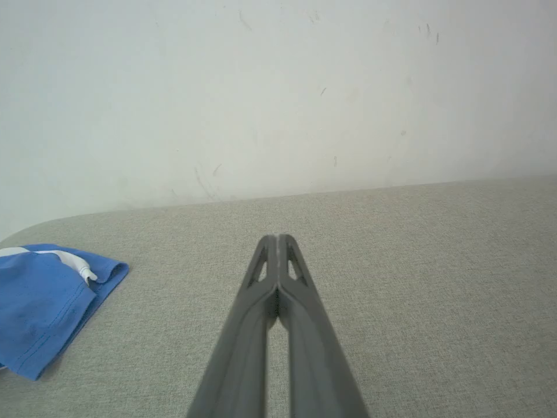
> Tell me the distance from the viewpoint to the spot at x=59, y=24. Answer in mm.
392 millimeters
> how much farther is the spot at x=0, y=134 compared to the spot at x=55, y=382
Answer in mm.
259 millimeters
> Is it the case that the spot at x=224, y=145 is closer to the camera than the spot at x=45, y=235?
no
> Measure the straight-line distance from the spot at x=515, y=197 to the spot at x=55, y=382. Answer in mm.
547 millimeters
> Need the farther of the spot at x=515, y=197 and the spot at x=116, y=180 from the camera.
the spot at x=116, y=180
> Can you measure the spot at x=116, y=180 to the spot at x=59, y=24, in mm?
256 millimeters
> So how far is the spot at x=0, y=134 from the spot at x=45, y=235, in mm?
230 millimeters
